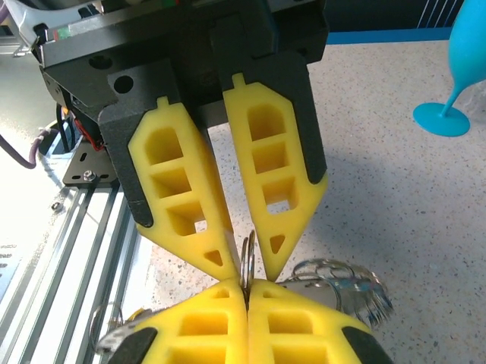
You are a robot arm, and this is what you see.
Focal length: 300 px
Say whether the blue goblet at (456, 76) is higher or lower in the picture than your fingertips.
In the picture, the blue goblet at (456, 76) appears higher than the fingertips.
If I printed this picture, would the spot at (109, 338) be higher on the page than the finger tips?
No.
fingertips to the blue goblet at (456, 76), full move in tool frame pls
In the end effector's own frame, reaching the blue goblet at (456, 76) takes a move of 26.1 cm to the right, 3.2 cm up and 32.1 cm forward.
